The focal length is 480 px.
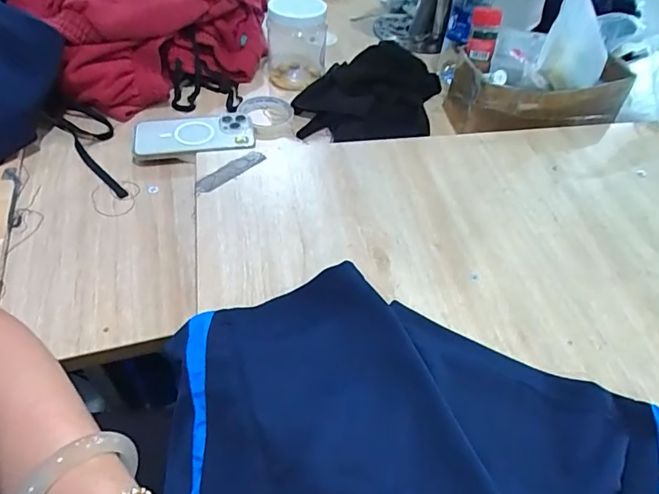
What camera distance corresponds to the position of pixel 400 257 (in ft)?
1.693

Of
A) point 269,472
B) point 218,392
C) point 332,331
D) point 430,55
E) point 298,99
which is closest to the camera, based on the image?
point 269,472

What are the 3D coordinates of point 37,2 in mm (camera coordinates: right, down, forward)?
(-420, -352, 691)

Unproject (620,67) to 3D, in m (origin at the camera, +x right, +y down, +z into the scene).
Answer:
(0.430, -0.266, 0.713)

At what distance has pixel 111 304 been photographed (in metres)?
0.511

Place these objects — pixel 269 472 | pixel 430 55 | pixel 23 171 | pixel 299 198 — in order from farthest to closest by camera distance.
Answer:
pixel 430 55
pixel 23 171
pixel 299 198
pixel 269 472

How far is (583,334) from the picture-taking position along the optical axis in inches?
18.32

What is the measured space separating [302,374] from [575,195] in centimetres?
42.1

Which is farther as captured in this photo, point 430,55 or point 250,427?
point 430,55

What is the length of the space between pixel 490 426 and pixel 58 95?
69.3cm

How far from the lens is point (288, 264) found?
1.650 feet

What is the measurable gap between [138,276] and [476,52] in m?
0.562

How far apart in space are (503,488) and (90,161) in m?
0.606

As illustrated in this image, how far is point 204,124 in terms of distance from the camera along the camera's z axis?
0.688m

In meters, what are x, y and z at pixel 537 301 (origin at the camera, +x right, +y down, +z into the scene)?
(0.211, 0.055, 0.491)

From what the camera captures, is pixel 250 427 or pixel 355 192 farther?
pixel 355 192

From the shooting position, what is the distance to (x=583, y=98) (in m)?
0.684

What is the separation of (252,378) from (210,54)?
0.569m

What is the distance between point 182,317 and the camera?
0.497m

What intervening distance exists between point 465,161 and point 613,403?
34.2 cm

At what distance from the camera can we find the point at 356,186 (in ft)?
1.934

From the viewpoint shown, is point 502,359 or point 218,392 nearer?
point 218,392

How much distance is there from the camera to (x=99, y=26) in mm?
689
